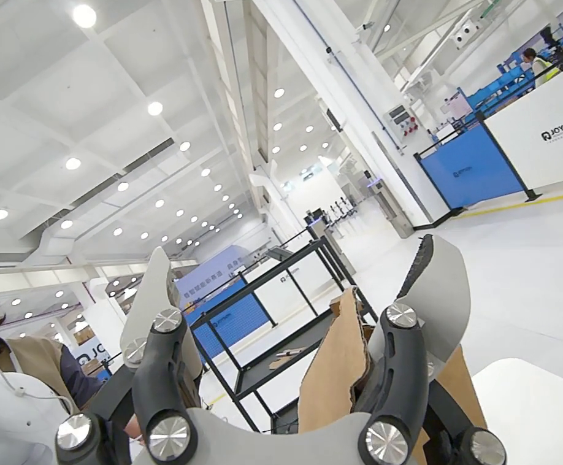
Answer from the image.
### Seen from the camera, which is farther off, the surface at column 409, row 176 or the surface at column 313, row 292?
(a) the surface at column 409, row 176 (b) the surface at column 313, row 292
(b)

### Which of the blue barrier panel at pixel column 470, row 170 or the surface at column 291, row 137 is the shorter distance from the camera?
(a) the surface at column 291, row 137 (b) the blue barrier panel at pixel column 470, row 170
(b)

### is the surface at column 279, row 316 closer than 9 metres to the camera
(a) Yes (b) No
(a)

